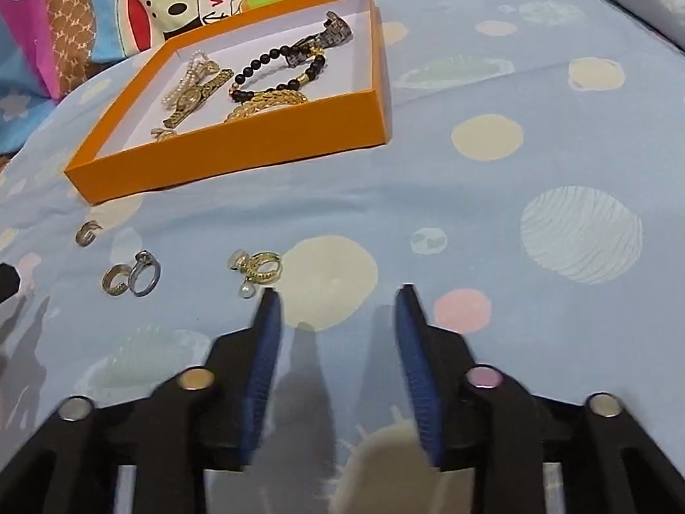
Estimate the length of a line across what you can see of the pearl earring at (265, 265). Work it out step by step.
Physical span ≈ 1.9 cm
Opposite edges: (242, 275), (282, 258)
Span in the image = √((282 − 242)² + (275 − 258)²) = 43 px
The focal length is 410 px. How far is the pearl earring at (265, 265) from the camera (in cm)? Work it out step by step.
Depth = focal length × physical span / span in the image = 410 × 1.9 / 43 = 18.1 cm
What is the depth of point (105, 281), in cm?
19.4
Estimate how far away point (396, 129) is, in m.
0.212
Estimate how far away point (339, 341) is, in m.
0.138
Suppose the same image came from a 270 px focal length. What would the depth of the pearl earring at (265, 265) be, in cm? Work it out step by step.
Depth = focal length × physical span / span in the image = 270 × 1.9 / 43 = 11.9 cm
